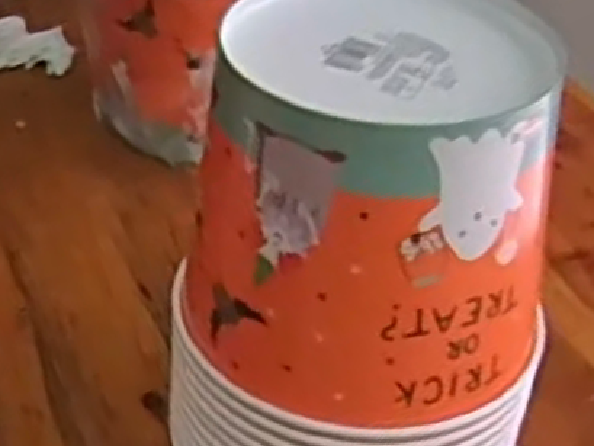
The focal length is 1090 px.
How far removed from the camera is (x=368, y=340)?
419mm

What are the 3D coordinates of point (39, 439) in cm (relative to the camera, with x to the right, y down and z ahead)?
(-12.6, 10.6, 52.6)

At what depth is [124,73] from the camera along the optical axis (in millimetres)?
693

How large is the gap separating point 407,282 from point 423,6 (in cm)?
12.6

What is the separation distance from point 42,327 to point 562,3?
0.714 metres

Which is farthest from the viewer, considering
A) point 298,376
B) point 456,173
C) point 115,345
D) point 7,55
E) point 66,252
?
point 7,55

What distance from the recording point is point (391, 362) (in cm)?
42.3

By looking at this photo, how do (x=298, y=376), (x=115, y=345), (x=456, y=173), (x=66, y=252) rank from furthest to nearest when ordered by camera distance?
(x=66, y=252) → (x=115, y=345) → (x=298, y=376) → (x=456, y=173)

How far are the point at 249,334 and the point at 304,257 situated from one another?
5.0 cm

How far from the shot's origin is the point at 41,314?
59.4 centimetres

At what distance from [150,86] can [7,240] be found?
5.17 inches

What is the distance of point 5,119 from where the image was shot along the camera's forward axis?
744 millimetres

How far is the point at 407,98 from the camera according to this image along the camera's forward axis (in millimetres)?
410

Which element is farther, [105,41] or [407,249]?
[105,41]

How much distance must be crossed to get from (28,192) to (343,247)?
13.40 inches

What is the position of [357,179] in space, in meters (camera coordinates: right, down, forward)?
(0.021, -0.015, 0.387)

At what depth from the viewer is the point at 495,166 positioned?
39.2 centimetres

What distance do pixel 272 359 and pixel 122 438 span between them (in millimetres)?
132

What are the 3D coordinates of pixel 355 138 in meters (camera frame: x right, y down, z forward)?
(0.020, -0.029, 0.380)

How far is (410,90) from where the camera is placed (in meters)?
0.415

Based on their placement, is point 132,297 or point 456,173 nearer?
point 456,173

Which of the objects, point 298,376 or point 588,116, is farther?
point 588,116

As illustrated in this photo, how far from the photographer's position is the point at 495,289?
425 mm
